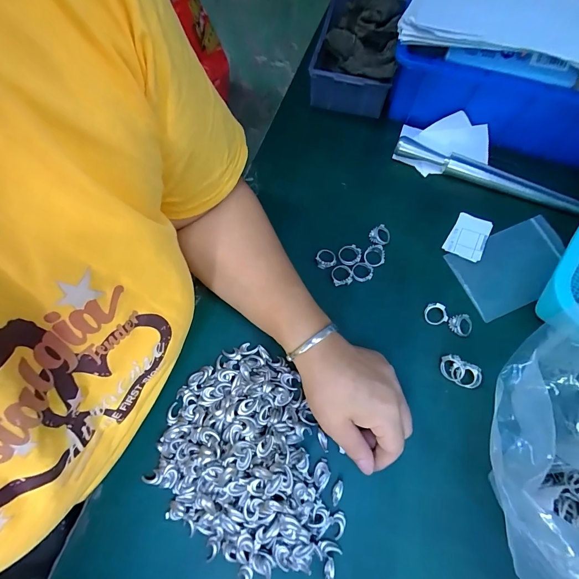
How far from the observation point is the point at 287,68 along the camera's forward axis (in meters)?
1.824

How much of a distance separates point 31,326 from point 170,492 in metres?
0.203

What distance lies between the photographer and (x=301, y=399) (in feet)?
0.998

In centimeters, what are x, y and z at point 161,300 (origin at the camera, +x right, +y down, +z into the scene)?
(-8.6, 0.7, 21.8)

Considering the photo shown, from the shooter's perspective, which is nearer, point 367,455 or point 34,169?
point 34,169

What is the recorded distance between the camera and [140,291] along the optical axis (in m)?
0.200

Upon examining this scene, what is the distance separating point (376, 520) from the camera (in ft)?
0.905

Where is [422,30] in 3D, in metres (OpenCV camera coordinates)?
(0.124, -0.241, 0.300)

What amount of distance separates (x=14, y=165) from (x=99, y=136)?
0.036m

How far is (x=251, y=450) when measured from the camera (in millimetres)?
274

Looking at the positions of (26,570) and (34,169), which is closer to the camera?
(34,169)

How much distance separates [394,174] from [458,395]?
0.835 feet

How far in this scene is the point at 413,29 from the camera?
1.003 feet

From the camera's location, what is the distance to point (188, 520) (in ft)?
0.903

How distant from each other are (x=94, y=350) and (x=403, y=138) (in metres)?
0.374

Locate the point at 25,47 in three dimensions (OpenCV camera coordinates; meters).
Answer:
(-0.094, -0.087, 0.115)

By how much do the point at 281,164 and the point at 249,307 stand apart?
0.194 m

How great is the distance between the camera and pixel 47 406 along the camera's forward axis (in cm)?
17.8

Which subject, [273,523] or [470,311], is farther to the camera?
[470,311]

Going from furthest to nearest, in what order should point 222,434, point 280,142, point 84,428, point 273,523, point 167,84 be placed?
point 280,142 > point 222,434 > point 273,523 > point 84,428 > point 167,84

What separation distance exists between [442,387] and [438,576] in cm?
15.0

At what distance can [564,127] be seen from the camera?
339 millimetres

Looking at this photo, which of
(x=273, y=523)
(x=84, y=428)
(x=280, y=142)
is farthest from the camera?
(x=280, y=142)
